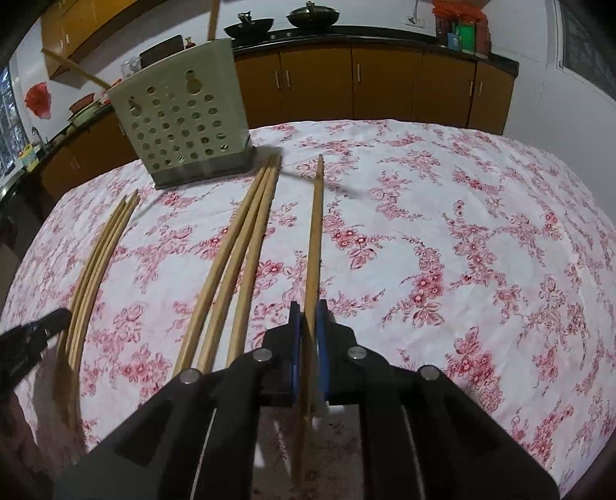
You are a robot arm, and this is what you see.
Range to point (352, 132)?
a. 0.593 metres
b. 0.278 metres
b.
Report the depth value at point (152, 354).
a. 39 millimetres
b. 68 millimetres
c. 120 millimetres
c.
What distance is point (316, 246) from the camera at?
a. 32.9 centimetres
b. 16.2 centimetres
b.
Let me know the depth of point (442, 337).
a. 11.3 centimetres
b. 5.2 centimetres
a.
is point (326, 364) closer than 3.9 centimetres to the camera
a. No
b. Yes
a.
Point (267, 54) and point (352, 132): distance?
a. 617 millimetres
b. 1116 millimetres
b.
